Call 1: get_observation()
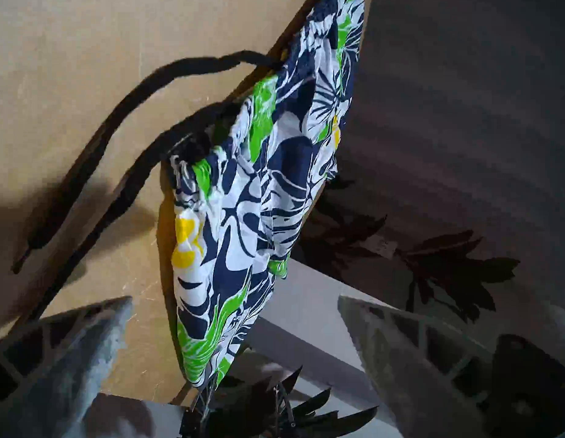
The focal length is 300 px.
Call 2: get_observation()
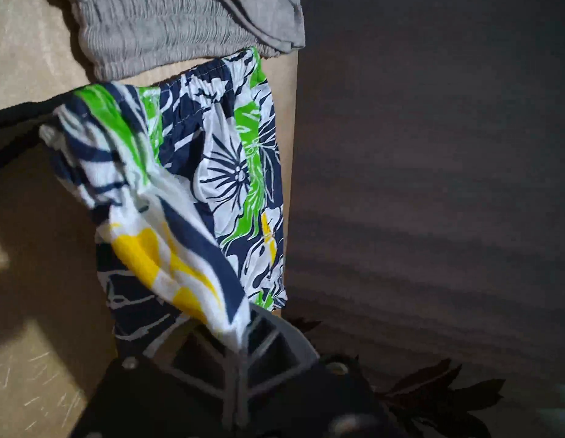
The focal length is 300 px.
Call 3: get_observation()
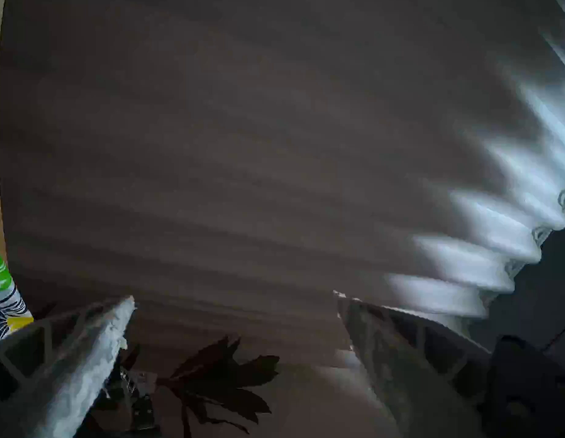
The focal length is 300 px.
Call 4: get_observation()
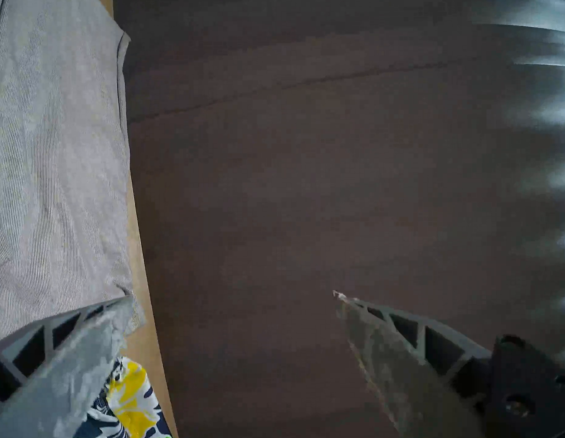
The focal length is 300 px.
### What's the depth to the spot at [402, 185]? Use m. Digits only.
0.928

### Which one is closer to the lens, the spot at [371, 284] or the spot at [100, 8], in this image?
spot at [100, 8]

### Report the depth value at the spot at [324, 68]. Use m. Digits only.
0.924

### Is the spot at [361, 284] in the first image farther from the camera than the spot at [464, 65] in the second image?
Yes

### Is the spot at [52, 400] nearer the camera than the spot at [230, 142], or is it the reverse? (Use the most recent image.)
spot at [52, 400]

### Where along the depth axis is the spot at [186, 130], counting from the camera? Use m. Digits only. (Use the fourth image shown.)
0.904

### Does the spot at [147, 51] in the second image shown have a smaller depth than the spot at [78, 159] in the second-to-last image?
Yes

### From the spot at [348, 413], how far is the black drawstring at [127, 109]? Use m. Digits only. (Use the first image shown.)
1.377

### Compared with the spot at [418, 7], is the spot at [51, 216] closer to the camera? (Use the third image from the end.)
Yes

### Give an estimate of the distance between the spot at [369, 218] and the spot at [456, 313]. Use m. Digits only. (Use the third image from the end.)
0.512

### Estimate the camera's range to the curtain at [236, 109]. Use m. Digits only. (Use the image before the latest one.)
0.766

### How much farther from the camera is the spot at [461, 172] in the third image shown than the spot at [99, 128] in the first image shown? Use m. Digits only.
0.990

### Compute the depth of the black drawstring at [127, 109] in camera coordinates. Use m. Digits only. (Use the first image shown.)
0.110

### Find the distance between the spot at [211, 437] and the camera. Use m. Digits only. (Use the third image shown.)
1.066

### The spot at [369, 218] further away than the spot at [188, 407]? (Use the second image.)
Yes

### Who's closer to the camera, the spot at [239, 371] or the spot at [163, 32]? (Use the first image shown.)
spot at [163, 32]

